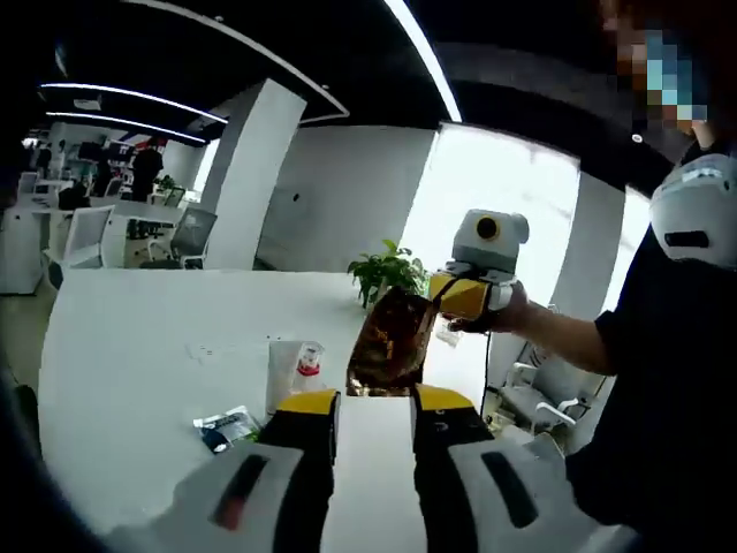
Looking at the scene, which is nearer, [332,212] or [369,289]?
[369,289]

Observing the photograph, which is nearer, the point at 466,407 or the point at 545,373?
the point at 466,407

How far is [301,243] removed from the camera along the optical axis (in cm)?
335.1

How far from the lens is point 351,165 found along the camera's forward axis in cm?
301.6

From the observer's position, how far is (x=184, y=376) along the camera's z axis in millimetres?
359

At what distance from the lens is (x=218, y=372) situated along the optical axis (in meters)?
0.425

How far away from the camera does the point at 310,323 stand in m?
0.849

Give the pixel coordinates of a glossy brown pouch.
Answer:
[392, 342]

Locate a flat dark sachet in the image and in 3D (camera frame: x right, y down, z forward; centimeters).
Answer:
[226,429], at (-25.0, 26.1, 29.7)

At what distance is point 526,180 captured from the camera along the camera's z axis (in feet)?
6.831

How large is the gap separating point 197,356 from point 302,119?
4098 mm

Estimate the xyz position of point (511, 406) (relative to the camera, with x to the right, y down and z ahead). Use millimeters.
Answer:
(927, 863, 1255)

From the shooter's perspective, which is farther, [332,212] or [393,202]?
[332,212]

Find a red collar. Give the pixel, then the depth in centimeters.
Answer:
(306, 369), 38.3 centimeters

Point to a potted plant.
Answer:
(386, 274)

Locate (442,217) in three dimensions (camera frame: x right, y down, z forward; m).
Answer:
(0.775, -0.655, 2.559)

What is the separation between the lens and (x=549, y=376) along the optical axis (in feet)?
4.732

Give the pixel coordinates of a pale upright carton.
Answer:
(282, 375)

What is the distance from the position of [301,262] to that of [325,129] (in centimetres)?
211.1

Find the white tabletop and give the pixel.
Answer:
(150, 346)

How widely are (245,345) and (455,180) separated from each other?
8.602 ft

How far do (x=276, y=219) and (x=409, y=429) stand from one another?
3.723m

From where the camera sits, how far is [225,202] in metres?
2.321
